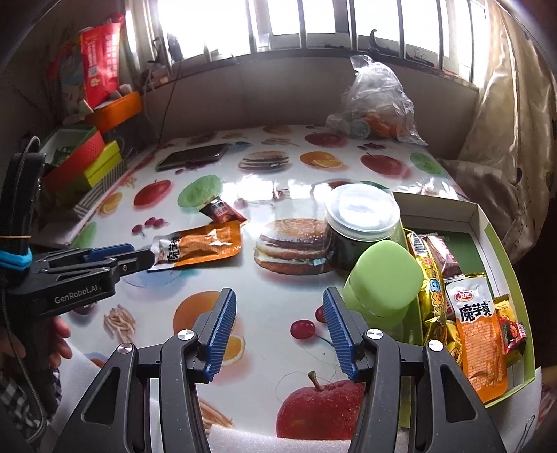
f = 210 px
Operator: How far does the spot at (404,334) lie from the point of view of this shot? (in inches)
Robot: About 5.7 in
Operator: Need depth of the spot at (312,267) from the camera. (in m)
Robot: About 0.210 m
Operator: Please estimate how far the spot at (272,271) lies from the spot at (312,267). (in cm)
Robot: About 4.0 cm
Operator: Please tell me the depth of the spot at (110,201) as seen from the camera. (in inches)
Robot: About 14.3 in
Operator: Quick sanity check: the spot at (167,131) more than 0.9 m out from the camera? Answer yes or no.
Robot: No
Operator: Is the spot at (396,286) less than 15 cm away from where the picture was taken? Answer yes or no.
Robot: Yes
